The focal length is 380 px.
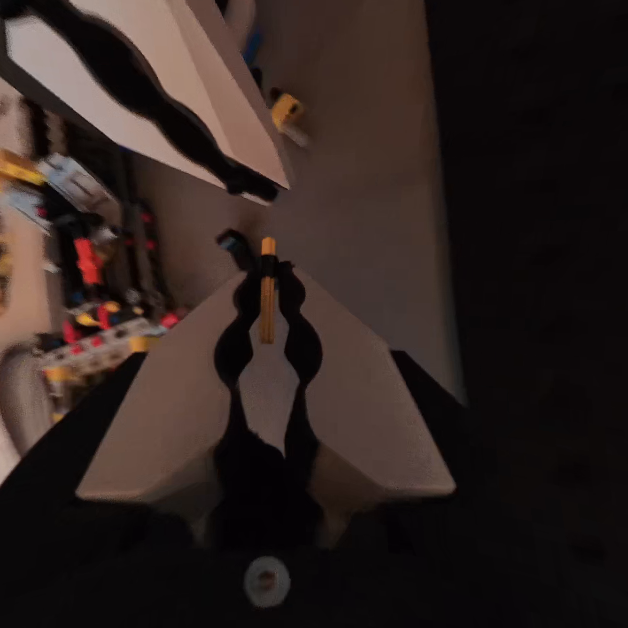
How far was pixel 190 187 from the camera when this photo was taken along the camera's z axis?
19.9 centimetres

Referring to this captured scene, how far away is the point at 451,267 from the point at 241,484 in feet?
0.437

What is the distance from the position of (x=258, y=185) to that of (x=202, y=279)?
0.072 m

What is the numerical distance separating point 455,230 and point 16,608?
146mm

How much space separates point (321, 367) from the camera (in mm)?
91

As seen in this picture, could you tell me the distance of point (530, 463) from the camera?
4.80 inches

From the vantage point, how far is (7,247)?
9.90 inches

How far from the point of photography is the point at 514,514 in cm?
6.5

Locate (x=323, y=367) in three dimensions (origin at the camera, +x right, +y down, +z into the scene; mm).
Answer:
(1, 13, 91)

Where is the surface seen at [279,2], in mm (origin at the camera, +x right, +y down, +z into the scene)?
(-18, -151, 184)

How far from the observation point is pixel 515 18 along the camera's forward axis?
128mm

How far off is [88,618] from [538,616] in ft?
0.189

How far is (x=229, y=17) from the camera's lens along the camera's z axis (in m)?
0.126

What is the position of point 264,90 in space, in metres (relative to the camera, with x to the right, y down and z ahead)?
(-0.026, -0.110, 0.185)

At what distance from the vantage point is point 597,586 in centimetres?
11.4

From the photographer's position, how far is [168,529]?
5.6 cm
